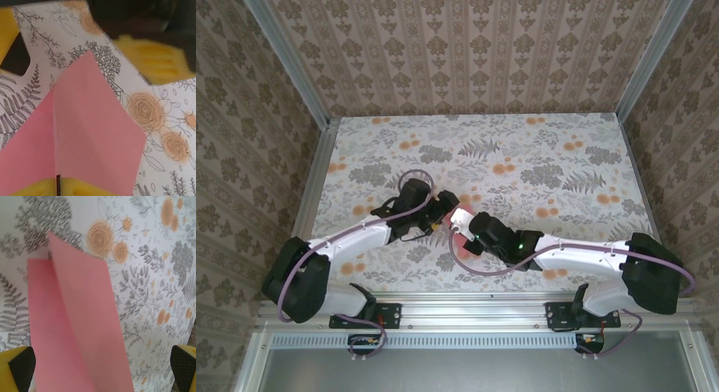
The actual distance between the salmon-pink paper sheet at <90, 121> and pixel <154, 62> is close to 5.9 in.
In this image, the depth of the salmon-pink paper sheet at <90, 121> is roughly 9.6 in.
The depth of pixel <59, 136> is 8.9 in.
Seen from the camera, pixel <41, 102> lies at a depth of 9.3 in.
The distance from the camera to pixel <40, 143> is 8.7 in.
